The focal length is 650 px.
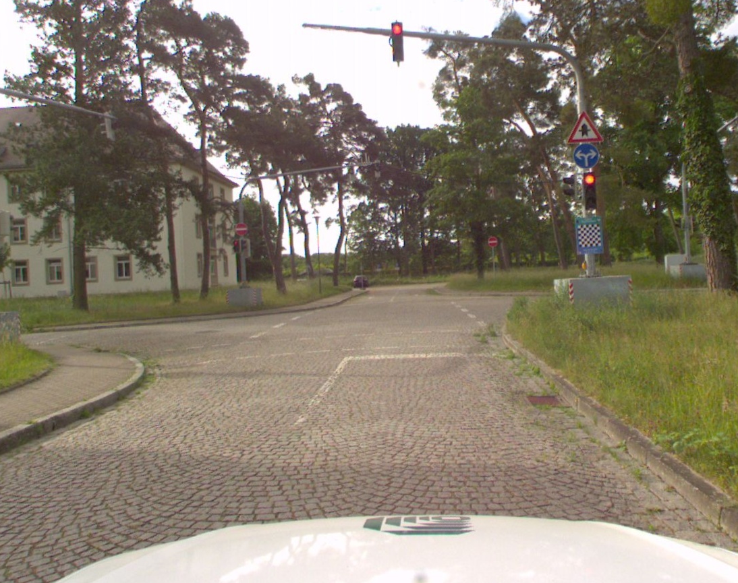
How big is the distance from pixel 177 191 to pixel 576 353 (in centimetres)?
2720

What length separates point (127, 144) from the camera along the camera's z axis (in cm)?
2851

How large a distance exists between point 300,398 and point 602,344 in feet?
13.0

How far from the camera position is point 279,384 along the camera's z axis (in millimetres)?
9362

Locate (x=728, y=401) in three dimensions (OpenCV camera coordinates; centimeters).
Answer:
(303, 91, 536)

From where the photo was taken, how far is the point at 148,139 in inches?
1223

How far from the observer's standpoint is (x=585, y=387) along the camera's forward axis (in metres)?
7.60

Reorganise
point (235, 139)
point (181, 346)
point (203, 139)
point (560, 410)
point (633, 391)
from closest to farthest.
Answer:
point (633, 391)
point (560, 410)
point (181, 346)
point (235, 139)
point (203, 139)

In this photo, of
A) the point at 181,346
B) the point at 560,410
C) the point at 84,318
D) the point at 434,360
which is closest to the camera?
the point at 560,410

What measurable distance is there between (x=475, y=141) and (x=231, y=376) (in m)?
39.2

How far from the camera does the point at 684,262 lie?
111ft

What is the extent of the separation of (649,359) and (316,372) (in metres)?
5.26

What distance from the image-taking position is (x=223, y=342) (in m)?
17.2

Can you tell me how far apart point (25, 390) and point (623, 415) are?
8.64m

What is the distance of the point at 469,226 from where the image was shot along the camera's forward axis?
4567 centimetres

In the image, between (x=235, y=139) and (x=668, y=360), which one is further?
(x=235, y=139)

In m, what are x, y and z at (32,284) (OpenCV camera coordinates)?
(-28.32, -0.69, 57.41)

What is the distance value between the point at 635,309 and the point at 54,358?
12486 millimetres

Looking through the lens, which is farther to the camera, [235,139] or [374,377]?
[235,139]

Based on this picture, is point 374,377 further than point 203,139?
No

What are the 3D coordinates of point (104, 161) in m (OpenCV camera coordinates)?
(-11.96, -5.91, 30.47)

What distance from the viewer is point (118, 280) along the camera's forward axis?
2239 inches

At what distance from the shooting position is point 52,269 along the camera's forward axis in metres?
57.3
